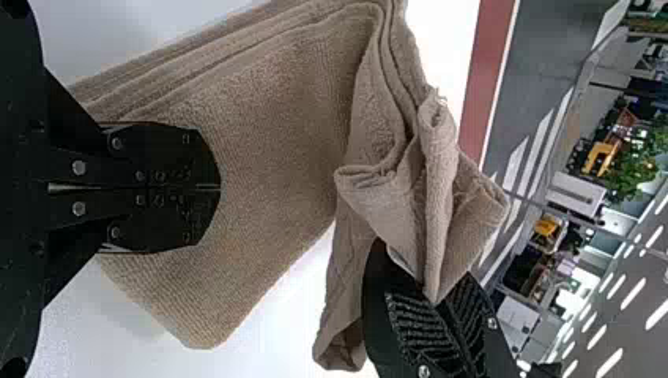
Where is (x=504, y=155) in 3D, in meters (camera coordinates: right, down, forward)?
(1.957, -0.373, 3.893)

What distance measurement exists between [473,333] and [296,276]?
21.2 centimetres

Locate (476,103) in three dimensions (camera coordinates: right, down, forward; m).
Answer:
(1.133, -0.673, 2.704)

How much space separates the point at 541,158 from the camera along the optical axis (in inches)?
216.32

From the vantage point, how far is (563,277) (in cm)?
785.6

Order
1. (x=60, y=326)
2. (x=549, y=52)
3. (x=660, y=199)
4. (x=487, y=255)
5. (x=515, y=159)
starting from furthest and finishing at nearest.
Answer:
(x=660, y=199) → (x=487, y=255) → (x=515, y=159) → (x=549, y=52) → (x=60, y=326)

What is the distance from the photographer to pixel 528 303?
752.7cm

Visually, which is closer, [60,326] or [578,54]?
[60,326]

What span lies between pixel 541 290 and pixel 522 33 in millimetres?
6964

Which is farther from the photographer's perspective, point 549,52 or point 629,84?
point 629,84

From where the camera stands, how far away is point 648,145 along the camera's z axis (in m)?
7.610

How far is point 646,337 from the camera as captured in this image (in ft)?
17.292

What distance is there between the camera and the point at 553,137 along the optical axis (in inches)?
221.39

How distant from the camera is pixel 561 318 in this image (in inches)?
293.96

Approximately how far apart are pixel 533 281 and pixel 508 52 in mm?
6788

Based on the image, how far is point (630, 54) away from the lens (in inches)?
266.16

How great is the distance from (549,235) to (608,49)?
391.1 cm

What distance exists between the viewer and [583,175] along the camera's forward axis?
24.118ft

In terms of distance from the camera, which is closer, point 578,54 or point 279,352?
point 279,352

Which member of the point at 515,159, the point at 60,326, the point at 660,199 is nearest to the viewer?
the point at 60,326

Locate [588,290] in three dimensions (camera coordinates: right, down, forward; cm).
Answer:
(579.4, 235.0, 769.5)

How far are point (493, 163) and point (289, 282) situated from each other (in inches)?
150.98

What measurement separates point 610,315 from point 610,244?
6.411 ft
